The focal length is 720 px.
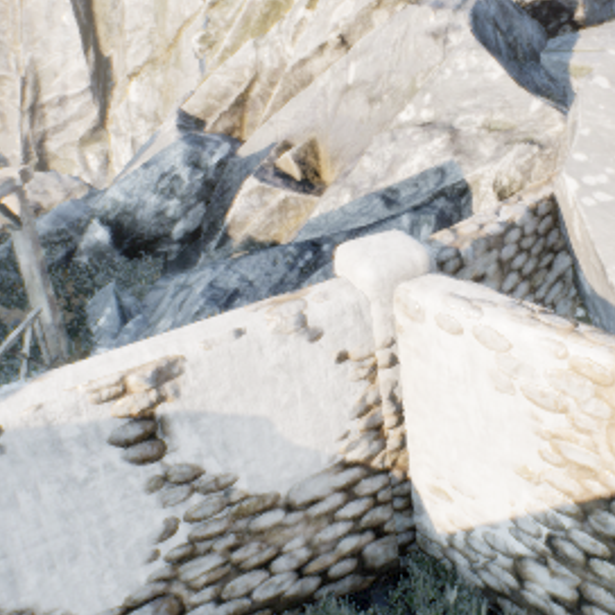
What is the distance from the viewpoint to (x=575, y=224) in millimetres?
7112

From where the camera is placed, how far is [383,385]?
6.35 metres

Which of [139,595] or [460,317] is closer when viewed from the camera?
[460,317]

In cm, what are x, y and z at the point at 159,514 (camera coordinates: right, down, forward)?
(-111, 158, 613)

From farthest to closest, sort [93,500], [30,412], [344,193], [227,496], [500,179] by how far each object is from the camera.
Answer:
[344,193], [500,179], [227,496], [93,500], [30,412]

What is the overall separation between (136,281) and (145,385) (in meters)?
8.91

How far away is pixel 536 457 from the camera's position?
553 centimetres

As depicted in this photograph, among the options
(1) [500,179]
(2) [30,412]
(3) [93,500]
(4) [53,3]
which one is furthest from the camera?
(4) [53,3]

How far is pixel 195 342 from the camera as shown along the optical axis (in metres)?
5.71

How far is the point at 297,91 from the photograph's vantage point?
14811 millimetres

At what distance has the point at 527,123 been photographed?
9150 millimetres

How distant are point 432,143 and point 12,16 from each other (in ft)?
98.6

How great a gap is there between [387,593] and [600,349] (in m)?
3.55

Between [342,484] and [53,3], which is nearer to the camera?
[342,484]

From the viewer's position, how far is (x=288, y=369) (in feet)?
19.6

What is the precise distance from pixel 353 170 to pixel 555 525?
245 inches

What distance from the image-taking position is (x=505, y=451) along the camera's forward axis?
5.76 meters

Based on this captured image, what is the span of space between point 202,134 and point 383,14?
15.9ft

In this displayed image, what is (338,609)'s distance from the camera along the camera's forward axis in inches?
266

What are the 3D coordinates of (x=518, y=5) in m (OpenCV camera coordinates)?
(4.36, -6.24, 13.88)

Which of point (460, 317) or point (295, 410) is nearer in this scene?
point (460, 317)

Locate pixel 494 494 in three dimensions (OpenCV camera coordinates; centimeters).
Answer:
(157, 152, 607)

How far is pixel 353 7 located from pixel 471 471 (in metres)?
10.2
